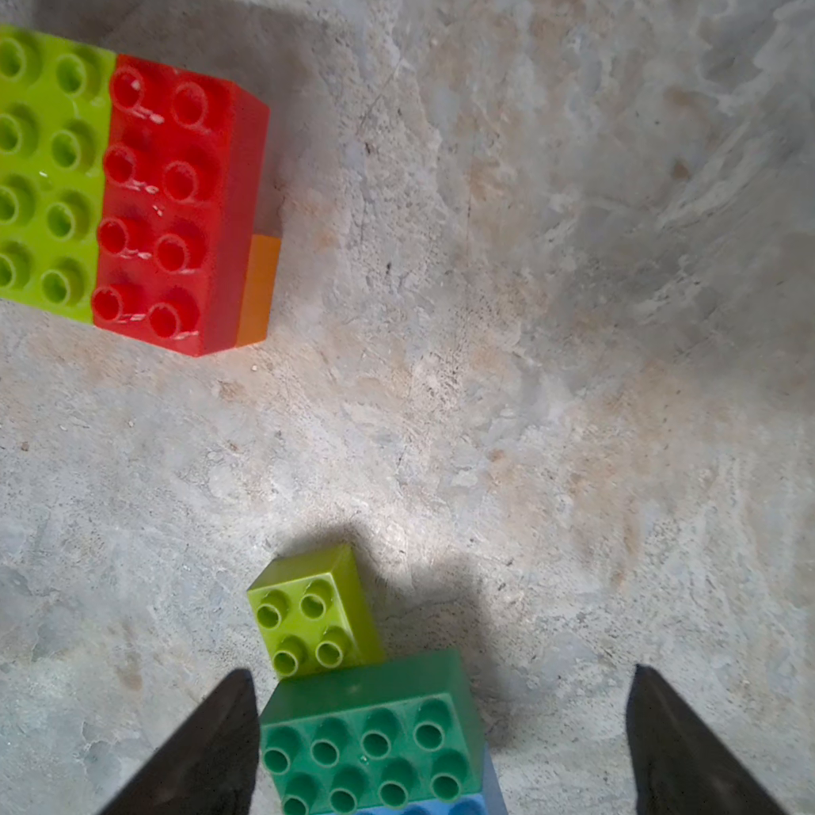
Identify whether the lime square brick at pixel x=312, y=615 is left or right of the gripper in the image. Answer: Looks like left.
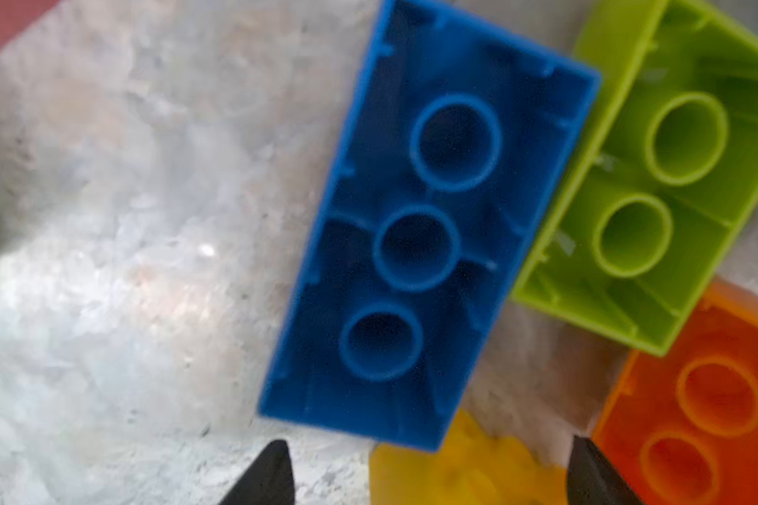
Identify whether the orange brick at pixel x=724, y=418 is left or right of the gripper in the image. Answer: Looks like right.
